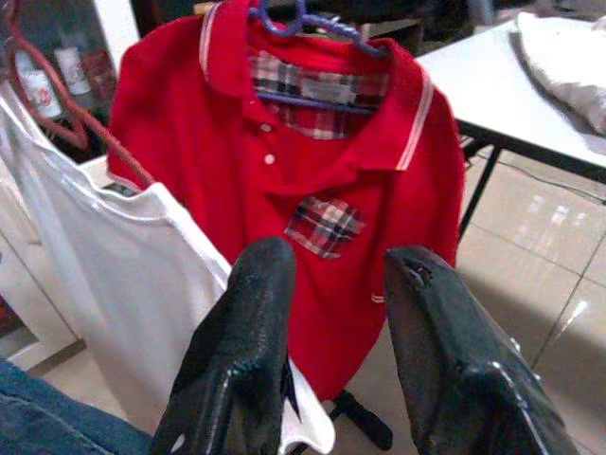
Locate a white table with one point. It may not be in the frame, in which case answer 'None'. (529, 104)
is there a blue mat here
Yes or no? No.
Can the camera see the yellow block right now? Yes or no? No.
